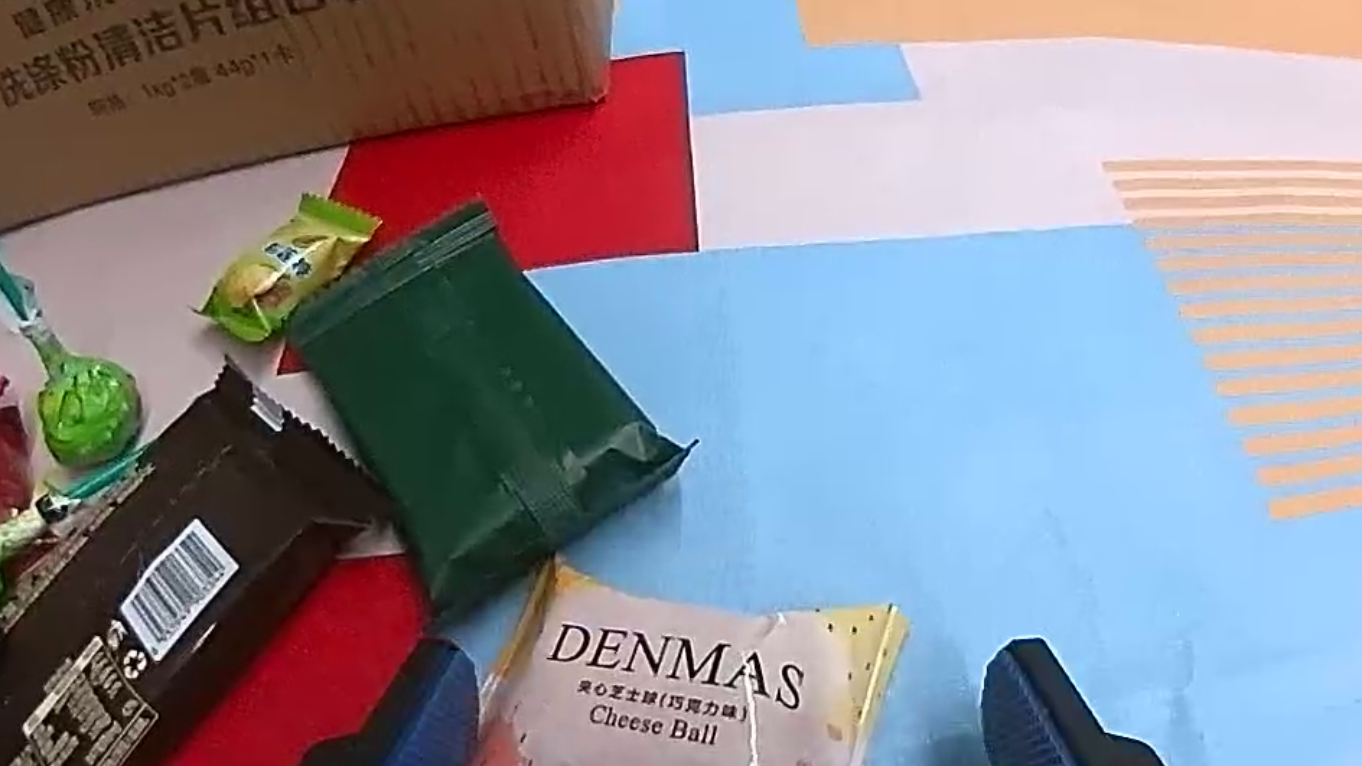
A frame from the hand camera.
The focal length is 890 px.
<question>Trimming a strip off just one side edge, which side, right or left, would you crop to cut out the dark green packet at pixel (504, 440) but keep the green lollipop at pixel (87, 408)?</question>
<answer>Right.</answer>
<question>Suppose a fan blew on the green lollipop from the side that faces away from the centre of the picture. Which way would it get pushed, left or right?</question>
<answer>Right.</answer>
